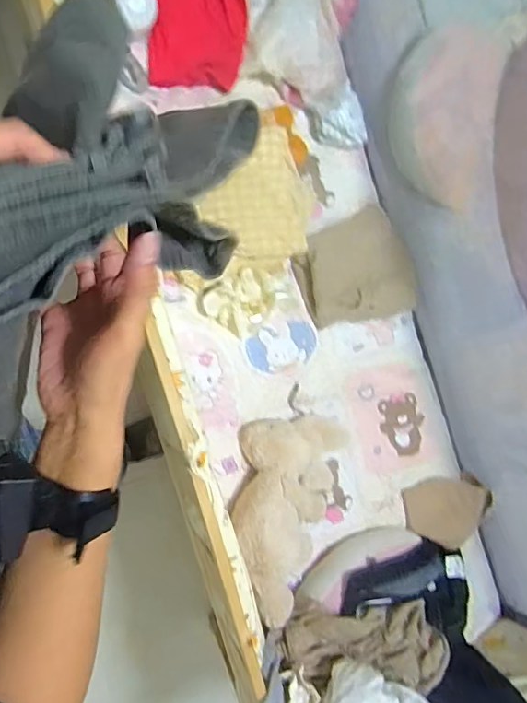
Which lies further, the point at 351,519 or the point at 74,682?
the point at 351,519

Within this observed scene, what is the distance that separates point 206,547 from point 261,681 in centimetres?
24.6

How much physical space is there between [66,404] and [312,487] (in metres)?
0.792

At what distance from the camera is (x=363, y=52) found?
1.221 m

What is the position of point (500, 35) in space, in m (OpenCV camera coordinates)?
(0.472, -0.649, 1.251)

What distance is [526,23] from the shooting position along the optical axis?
4.036ft

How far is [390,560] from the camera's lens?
1.003 m

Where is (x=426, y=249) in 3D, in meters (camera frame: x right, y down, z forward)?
(0.311, -0.197, 1.147)

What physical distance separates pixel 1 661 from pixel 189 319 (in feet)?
2.421

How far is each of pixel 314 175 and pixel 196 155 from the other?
0.778 m

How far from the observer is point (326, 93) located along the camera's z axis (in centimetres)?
109.7

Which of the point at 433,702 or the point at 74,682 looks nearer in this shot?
the point at 74,682

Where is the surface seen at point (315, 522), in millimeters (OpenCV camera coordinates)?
(93, 352, 1043)

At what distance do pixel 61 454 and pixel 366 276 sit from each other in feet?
2.815

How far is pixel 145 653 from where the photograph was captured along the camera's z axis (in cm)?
161.0

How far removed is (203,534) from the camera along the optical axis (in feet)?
3.158

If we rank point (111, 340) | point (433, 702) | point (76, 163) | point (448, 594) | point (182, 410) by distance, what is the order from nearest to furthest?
point (76, 163) < point (111, 340) < point (182, 410) < point (433, 702) < point (448, 594)

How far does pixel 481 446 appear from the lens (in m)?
1.100

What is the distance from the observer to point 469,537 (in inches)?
43.82

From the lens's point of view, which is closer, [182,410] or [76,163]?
[76,163]

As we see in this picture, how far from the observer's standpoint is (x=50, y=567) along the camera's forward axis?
1.138 feet

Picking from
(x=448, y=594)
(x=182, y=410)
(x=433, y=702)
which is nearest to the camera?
(x=182, y=410)

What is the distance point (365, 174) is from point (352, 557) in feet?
2.514
